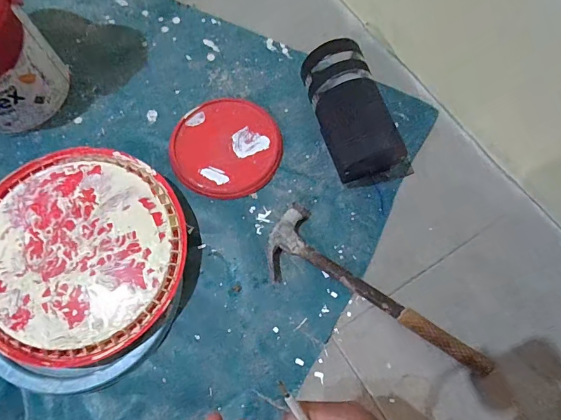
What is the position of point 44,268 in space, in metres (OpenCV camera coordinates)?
(-0.332, 0.082, 0.518)

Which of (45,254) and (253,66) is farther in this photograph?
(253,66)

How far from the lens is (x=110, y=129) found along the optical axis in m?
0.639

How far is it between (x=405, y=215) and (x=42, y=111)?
61.7cm

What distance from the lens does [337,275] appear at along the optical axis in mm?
544

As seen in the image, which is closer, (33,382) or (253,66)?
(33,382)

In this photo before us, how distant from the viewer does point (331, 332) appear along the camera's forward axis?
532 mm

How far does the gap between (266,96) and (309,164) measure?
150 mm

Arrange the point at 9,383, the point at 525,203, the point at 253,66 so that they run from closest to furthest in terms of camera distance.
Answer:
1. the point at 9,383
2. the point at 525,203
3. the point at 253,66

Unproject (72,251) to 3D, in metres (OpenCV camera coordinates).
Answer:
(-0.296, 0.059, 0.526)

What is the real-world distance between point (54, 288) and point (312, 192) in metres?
0.399

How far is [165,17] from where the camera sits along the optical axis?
71.8cm

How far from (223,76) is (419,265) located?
17.94 inches

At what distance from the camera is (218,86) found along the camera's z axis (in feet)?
2.190

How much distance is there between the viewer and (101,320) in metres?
0.500

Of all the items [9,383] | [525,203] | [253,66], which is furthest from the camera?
[253,66]

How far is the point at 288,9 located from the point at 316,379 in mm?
664

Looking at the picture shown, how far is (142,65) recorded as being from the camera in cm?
68.4

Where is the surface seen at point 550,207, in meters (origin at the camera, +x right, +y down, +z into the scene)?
(0.398, -0.004, 0.574)

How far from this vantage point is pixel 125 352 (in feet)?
1.672

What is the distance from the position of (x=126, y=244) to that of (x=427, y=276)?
0.441m

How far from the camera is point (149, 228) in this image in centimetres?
53.9

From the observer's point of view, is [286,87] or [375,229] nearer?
[375,229]
